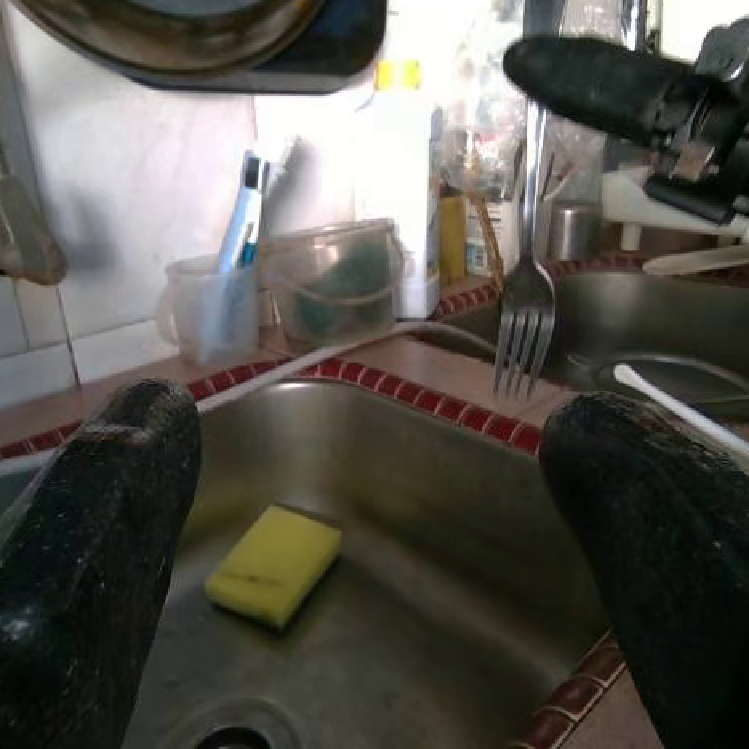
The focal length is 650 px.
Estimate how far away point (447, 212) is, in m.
0.687
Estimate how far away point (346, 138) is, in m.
0.585
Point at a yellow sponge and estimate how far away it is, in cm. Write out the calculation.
Pixel: (280, 557)
Endpoints: (238, 612), (308, 518)
Size in the image = sqrt((308 - 238)^2 + (612 - 518)^2) = 117 px
Actual size: about 9.2 cm
Depth = focal length * actual size / size in the image = 650 * 9.2 / 117 = 51.1 cm
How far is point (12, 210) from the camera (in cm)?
37.1
